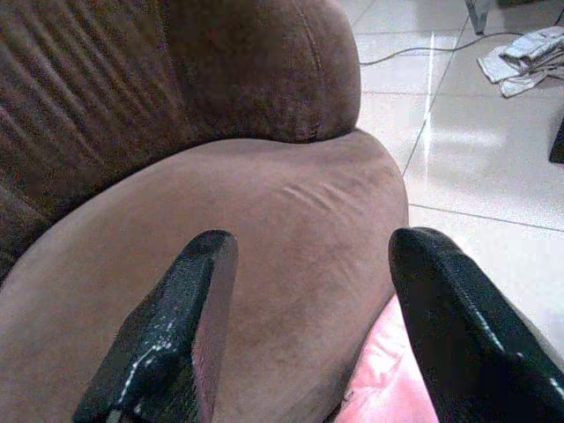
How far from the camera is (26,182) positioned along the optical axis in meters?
0.582

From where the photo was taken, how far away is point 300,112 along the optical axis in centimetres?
57.4

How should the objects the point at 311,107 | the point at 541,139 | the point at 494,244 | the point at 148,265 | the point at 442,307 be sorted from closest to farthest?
the point at 442,307 → the point at 148,265 → the point at 311,107 → the point at 494,244 → the point at 541,139

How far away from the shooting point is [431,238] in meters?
0.086

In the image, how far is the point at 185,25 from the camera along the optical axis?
0.572 meters

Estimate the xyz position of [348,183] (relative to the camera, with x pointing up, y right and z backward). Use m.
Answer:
(0.040, 0.092, -0.509)

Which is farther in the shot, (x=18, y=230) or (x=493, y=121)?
(x=493, y=121)

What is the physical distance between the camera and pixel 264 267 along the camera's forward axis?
42.1 cm

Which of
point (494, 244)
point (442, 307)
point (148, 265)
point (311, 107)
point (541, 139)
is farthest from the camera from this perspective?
point (541, 139)

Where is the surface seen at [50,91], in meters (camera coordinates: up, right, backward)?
(0.192, -0.369, -0.568)

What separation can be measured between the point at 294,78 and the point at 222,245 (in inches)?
19.73

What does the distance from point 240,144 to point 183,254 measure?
1.947 feet

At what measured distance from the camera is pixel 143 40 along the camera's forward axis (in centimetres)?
58.9

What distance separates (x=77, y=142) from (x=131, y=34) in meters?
0.200

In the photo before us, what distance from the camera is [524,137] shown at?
3.273 ft

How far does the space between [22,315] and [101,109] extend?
0.338 m

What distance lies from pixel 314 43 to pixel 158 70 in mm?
275

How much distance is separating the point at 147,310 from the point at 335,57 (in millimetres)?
529

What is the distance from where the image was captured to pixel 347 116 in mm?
590

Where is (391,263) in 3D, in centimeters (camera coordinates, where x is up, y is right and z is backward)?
(-1.6, 3.2, -10.7)

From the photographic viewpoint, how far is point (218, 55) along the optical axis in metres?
0.576

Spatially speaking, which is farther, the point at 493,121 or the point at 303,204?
the point at 493,121

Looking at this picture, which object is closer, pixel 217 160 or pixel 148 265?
pixel 148 265
